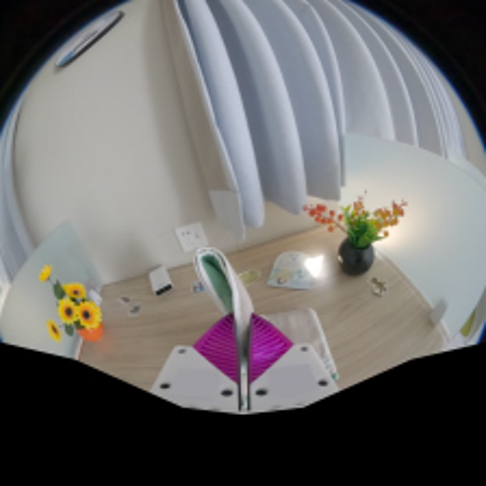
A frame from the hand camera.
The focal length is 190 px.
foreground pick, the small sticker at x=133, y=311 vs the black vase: the black vase
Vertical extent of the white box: 0.03 m
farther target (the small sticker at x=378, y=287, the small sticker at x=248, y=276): the small sticker at x=248, y=276
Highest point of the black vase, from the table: 0.08 m
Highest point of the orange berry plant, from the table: 0.21 m
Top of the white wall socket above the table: 0.13 m
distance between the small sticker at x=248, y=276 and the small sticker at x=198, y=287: 0.15 m
